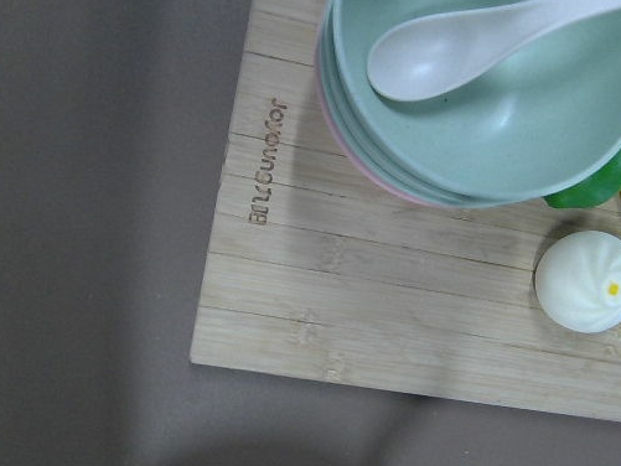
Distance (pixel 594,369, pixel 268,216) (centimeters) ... 22.3
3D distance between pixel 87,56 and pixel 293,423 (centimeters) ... 24.2
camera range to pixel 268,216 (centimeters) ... 32.1
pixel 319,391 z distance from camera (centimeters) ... 34.7
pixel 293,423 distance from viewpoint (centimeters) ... 34.6
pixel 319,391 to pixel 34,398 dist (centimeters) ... 16.4
